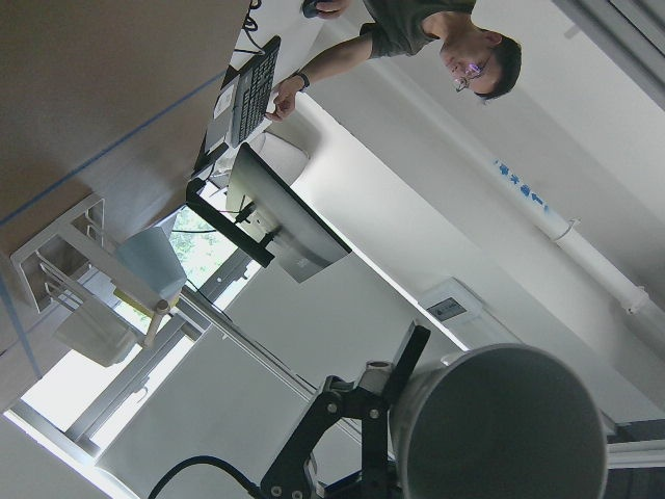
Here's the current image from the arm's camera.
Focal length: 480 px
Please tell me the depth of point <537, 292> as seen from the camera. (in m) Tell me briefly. Approximately 2.44 metres.
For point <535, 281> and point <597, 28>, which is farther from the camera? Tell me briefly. Point <535, 281> is more distant.
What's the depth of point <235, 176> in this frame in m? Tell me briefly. I'd estimate 1.11 metres.
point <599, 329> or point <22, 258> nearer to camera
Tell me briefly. Point <22, 258> is closer to the camera.
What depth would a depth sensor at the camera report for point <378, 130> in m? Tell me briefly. It's roughly 2.41 metres from the lens.
